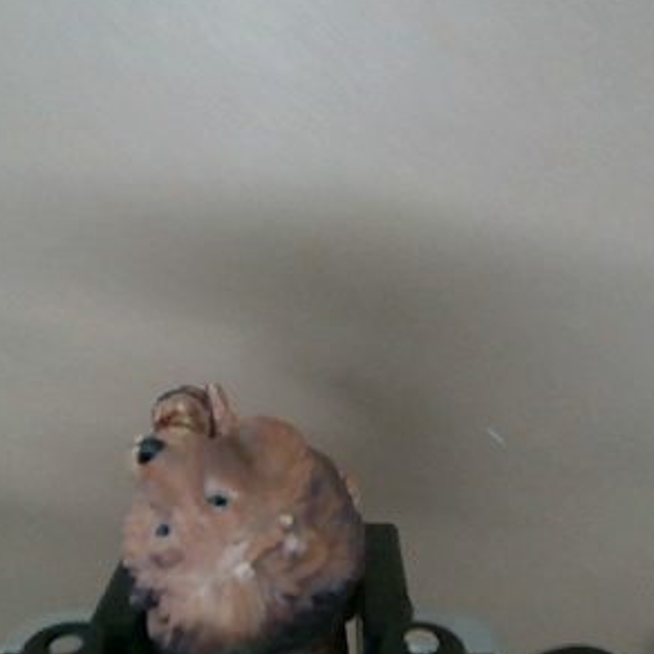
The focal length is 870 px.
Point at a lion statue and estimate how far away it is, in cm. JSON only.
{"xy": [240, 538], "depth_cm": 11.2}
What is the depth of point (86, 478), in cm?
28.8
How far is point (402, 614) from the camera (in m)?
0.126
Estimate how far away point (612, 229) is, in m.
0.272
